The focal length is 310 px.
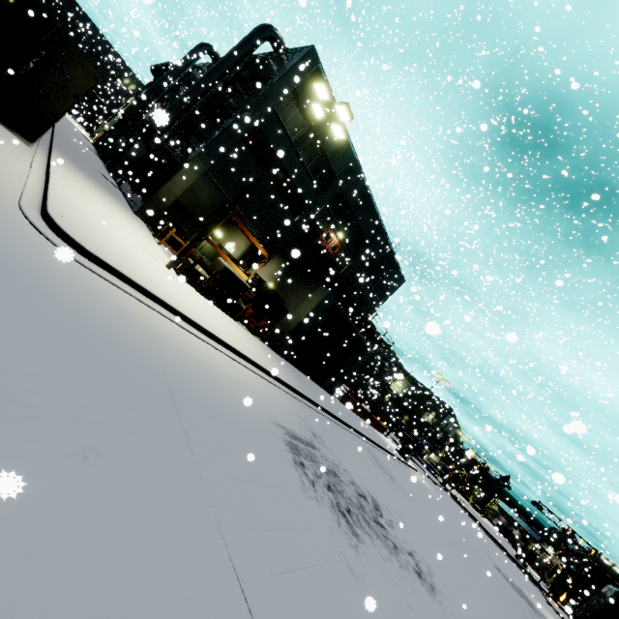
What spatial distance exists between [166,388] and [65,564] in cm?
333

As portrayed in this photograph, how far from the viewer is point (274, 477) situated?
19.8ft

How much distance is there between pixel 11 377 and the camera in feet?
10.3

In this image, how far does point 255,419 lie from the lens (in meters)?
7.79

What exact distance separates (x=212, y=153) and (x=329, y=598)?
20724 mm

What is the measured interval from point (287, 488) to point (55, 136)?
22.2 meters

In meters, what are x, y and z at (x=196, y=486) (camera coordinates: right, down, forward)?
(-1.47, 2.31, 4.05)

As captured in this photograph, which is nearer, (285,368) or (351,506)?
(351,506)

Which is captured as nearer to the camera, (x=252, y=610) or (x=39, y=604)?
(x=39, y=604)

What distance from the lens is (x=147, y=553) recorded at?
2.79m

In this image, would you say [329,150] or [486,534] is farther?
[486,534]

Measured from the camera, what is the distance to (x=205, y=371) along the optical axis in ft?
25.0

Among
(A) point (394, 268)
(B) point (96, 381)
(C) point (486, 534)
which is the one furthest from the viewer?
(C) point (486, 534)

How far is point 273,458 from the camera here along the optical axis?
6676 mm

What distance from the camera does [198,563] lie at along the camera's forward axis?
3.14 m

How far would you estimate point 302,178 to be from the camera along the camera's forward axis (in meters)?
23.2

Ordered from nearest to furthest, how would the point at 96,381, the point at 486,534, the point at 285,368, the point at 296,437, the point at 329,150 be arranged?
the point at 96,381 → the point at 296,437 → the point at 285,368 → the point at 329,150 → the point at 486,534

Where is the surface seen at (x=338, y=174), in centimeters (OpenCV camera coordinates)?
(228, -1078, 2473)

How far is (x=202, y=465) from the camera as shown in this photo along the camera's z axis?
450cm

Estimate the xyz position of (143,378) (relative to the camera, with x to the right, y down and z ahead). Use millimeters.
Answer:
(-2732, 1139, 5098)

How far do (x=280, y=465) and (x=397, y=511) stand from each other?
8.16 meters

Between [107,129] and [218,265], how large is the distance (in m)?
42.5

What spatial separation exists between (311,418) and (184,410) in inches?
347
